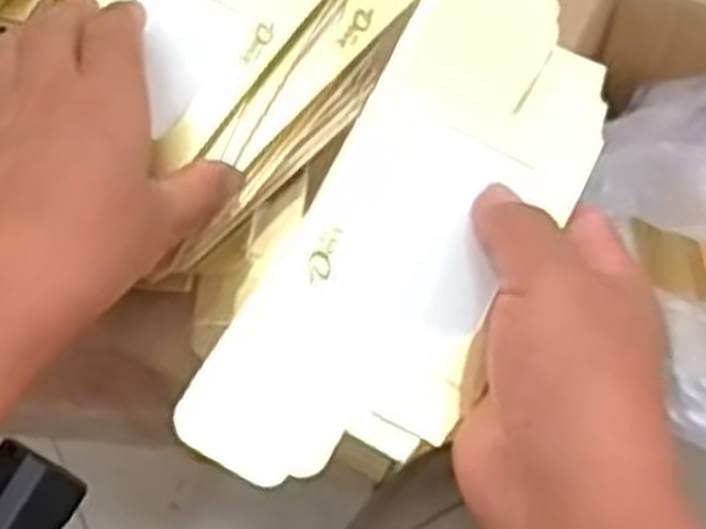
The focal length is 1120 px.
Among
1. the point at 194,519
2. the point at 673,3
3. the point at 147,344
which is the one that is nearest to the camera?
the point at 147,344

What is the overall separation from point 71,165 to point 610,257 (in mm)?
186

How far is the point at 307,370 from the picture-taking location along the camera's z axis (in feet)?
1.242

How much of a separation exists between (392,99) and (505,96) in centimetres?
4.1

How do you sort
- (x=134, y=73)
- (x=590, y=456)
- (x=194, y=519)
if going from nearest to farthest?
1. (x=590, y=456)
2. (x=134, y=73)
3. (x=194, y=519)

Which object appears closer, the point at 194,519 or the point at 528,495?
the point at 528,495

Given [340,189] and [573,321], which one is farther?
[340,189]

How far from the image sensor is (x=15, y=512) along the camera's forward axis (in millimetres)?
369

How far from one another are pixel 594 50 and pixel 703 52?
0.064 m

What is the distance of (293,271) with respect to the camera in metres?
0.388

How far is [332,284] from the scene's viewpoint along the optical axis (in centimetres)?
38.7

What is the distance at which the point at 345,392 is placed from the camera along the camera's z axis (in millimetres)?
377

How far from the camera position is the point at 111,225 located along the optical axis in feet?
1.274

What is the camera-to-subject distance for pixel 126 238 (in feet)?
1.291

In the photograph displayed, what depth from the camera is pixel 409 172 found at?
399 mm

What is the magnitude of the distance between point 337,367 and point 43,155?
0.413 feet

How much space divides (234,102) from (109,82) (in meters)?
0.076

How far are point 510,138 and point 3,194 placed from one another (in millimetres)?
178

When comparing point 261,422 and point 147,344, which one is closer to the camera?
point 261,422

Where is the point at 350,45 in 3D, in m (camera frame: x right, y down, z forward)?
(-0.001, -0.097, 0.502)

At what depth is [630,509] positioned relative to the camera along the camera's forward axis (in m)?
0.291

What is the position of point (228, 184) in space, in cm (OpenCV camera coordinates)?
(-5.0, -3.3, 46.0)

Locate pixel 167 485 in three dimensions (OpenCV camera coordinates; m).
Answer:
(-0.133, 0.159, 0.803)
